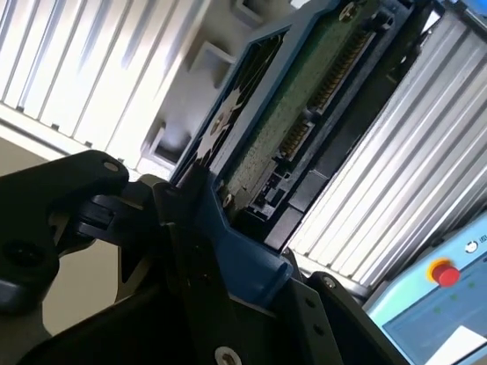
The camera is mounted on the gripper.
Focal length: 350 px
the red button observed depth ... 0.443 m
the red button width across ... 0.030 m
